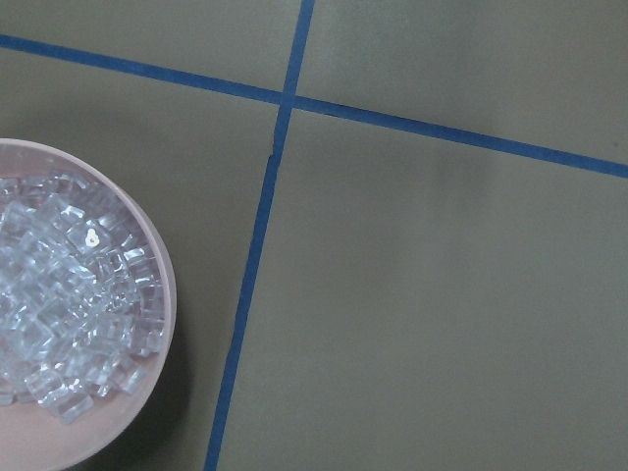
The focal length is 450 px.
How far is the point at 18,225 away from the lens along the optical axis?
303mm

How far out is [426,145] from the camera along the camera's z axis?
35.9cm

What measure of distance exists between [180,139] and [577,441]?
40.0 centimetres

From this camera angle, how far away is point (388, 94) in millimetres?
358

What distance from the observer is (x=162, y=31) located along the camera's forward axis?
1.169 ft

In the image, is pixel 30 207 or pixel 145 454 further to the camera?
pixel 145 454

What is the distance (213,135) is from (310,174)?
0.270 ft

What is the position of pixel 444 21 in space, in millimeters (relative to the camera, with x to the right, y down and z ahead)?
(102, -168, 356)

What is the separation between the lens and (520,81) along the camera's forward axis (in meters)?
0.358

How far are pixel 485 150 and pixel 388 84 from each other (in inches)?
3.65

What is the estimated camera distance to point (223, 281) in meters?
0.361

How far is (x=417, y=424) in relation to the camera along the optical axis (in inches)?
14.35

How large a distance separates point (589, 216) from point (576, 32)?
145 millimetres

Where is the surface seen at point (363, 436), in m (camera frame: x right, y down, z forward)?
(0.039, 0.162, 0.364)

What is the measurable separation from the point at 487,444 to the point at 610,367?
0.117 meters

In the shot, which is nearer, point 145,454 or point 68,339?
point 68,339

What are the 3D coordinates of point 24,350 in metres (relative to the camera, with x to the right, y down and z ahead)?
(-0.195, 0.078, 0.303)

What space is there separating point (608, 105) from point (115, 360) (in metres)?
0.417

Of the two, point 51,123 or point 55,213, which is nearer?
point 55,213

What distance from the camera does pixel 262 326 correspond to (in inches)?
14.26

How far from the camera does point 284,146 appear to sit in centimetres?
35.9
